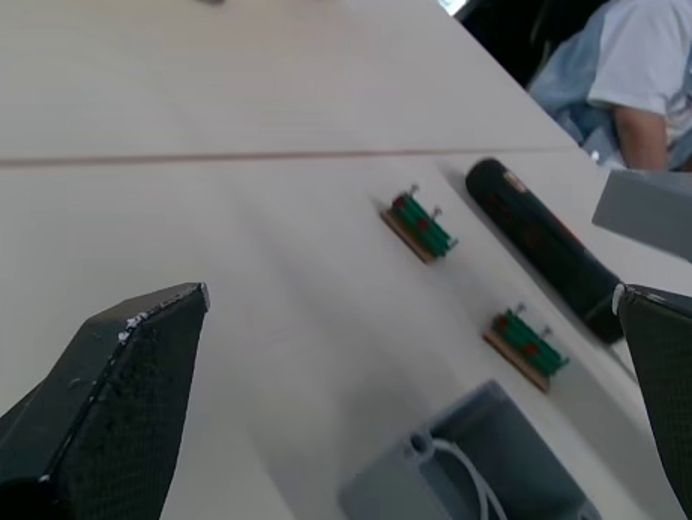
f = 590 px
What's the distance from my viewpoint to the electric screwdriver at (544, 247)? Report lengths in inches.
The electric screwdriver at (544, 247) sits about 16.6 inches away.
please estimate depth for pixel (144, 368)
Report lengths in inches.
Somewhere near 3.0 inches.
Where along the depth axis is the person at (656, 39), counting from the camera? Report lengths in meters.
The person at (656, 39) sits about 1.012 meters away.
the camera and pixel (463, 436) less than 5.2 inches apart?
no
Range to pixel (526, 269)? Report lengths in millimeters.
It's about 427 millimeters away.
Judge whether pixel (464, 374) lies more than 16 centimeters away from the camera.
yes
